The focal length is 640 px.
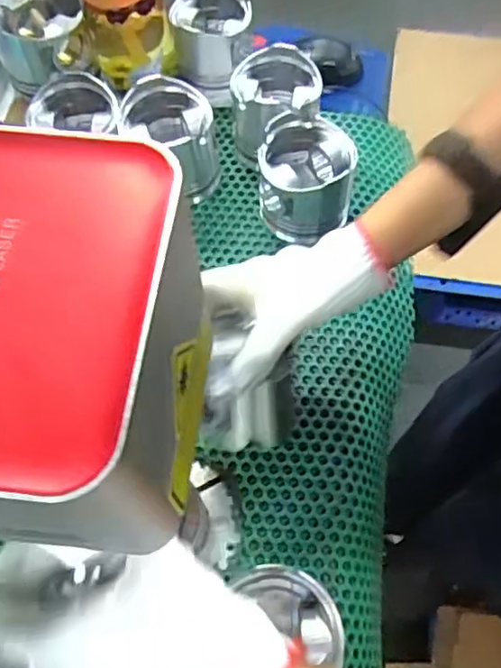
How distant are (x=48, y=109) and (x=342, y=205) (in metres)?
0.32

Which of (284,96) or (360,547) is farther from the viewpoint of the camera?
(284,96)

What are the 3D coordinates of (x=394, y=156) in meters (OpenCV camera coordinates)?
(0.168, -0.206, 0.737)

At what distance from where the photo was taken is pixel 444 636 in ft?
3.40

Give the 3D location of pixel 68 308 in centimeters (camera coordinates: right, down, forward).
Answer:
(-4.7, -0.6, 16.7)

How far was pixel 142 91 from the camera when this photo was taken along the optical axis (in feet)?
2.12

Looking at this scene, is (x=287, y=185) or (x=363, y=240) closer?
(x=363, y=240)

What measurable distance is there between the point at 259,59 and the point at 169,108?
10.7 centimetres

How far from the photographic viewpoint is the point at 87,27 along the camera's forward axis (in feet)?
2.37

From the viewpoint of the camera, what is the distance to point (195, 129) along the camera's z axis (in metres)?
0.65

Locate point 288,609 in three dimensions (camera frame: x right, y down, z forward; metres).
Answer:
(0.029, 0.204, 0.466)

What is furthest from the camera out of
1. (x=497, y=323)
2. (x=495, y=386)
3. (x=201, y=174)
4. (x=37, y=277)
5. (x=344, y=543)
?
(x=497, y=323)

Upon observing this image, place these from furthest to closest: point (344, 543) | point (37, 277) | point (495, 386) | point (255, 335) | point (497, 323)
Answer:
point (497, 323) > point (495, 386) > point (344, 543) > point (255, 335) > point (37, 277)

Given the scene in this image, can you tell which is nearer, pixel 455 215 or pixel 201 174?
pixel 455 215

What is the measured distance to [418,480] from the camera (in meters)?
0.78

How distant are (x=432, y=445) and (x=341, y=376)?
0.19 meters

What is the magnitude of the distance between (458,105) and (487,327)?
0.69 metres

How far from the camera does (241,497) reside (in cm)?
53.8

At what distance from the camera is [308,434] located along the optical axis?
55.6 cm

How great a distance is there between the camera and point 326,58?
783 millimetres

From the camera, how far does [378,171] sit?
716 millimetres

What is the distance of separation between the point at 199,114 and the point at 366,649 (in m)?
0.51

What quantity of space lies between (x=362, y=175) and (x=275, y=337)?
14.08 inches
